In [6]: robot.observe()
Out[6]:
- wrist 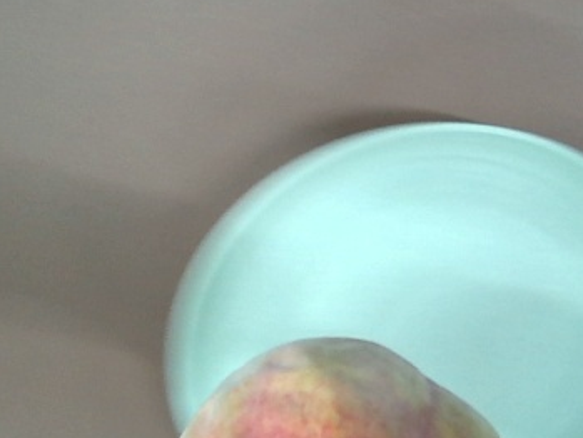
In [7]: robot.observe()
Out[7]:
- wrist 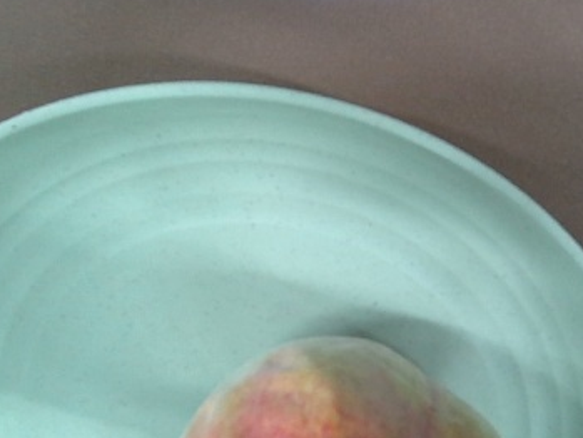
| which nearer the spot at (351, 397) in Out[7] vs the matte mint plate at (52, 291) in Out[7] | the spot at (351, 397) in Out[7] |
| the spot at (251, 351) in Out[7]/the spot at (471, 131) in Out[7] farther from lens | the spot at (251, 351) in Out[7] |
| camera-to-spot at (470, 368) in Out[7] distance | 6.7 inches |
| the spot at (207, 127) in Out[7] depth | 6.2 inches |
